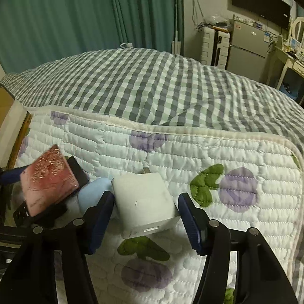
The big quilt at pixel column 193, row 150 is at a depth of 146 mm.
The image puts the blue ball at pixel column 94, row 193 at a depth of 143 mm.
The white plug at pixel column 144, row 203 has a depth from the camera of 109 mm.
In this image, the depth of the spot at column 78, row 204 is roughly 142 mm.
Measured in 3D, the distance from the big quilt at pixel column 193, row 150 to the blue ball at pixel column 94, row 193 is 116 mm.
Relative to the camera, the spot at column 65, row 232 sits at a depth of 59 mm.
The spot at column 184, row 67 sits 236 mm from the camera.
Along the optical axis, the spot at column 86, row 44 lies beyond the spot at column 98, row 178 by 956 mm.
